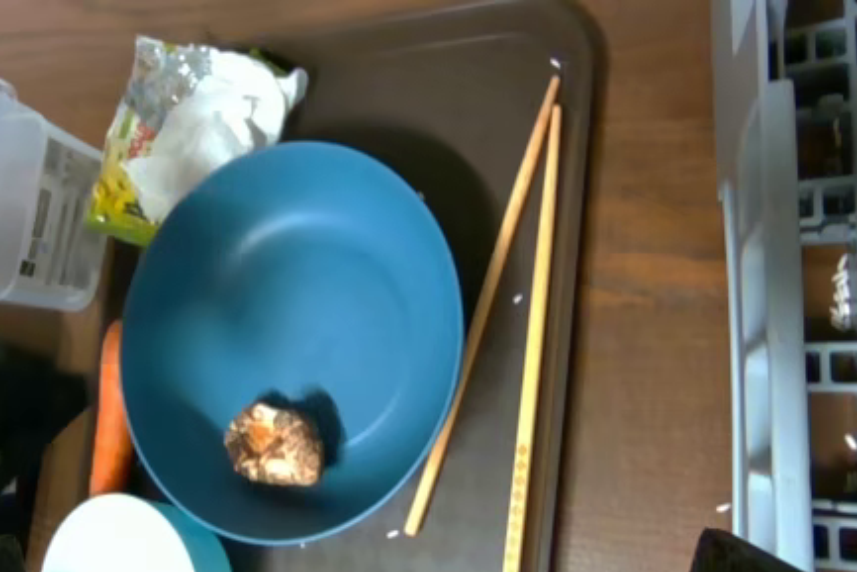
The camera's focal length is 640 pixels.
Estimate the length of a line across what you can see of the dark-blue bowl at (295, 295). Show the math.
Real size ~ 20.0 cm
Edges: (291, 143), (291, 543)
Apparent size = 543 - 143 = 400 px
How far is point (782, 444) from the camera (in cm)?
18.1
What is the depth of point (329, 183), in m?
0.338
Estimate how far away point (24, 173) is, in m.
0.382
